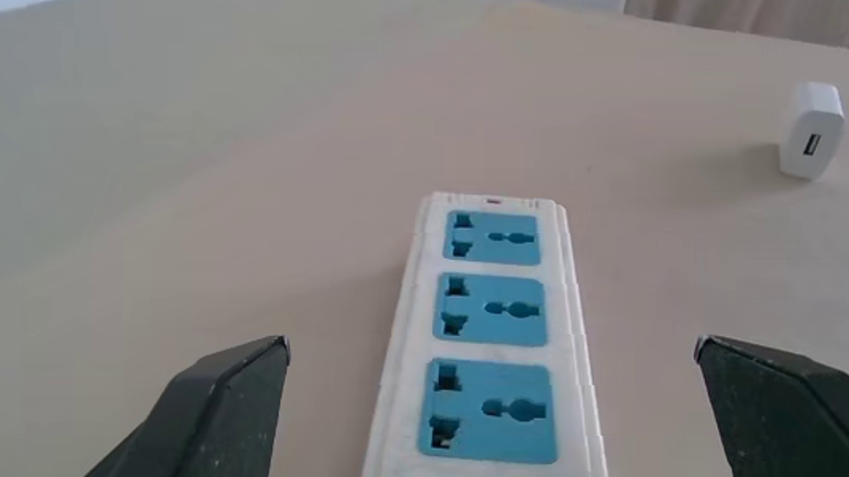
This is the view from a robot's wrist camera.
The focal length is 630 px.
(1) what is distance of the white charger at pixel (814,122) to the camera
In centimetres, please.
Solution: Around 32.1 cm.
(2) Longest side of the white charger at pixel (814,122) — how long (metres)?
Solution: Around 0.053 m.
